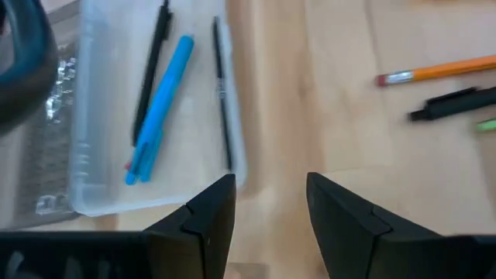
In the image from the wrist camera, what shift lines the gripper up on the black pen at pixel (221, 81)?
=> left by 35 millimeters, up by 31 millimeters
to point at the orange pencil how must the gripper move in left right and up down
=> right by 110 millimeters, up by 45 millimeters
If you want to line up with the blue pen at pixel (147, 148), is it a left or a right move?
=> left
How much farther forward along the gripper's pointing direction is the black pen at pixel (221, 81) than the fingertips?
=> 120 millimeters
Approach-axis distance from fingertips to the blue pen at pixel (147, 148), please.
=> 90 millimeters
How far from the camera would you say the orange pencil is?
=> 159 millimeters
